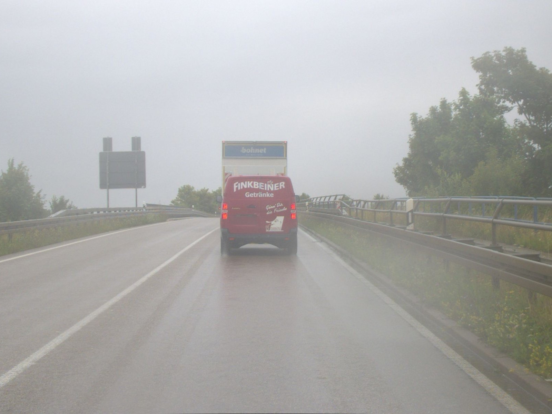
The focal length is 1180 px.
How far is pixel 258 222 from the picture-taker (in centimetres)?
2731

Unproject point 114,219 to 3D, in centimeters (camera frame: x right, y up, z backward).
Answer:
(-695, -52, -5067)

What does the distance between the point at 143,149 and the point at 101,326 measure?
6437cm

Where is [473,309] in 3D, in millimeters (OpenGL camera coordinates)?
(2175, -1121, -13048)

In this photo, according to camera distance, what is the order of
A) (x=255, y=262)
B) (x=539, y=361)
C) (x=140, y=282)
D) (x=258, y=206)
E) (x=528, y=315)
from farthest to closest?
(x=258, y=206), (x=255, y=262), (x=140, y=282), (x=528, y=315), (x=539, y=361)

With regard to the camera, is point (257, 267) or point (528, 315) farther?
point (257, 267)

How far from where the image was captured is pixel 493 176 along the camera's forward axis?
44.6m

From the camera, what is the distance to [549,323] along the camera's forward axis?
12050 mm

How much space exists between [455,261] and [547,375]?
9.76 m

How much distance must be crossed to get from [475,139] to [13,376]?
42.4 m

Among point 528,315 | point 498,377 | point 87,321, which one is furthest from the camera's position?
point 87,321

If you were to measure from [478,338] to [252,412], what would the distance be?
4108mm

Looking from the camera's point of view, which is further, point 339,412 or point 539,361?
point 539,361

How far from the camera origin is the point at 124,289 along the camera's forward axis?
720 inches

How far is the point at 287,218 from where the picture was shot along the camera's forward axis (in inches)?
1077

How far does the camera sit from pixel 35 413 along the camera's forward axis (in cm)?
799

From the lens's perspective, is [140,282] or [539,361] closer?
[539,361]

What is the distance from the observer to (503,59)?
1506 inches

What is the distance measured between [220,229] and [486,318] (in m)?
16.2

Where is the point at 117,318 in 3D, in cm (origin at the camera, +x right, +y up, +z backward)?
(-186, -130, -1392)

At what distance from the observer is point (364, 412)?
8.14m

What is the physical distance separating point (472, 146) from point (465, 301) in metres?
36.8

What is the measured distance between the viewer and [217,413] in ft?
26.5
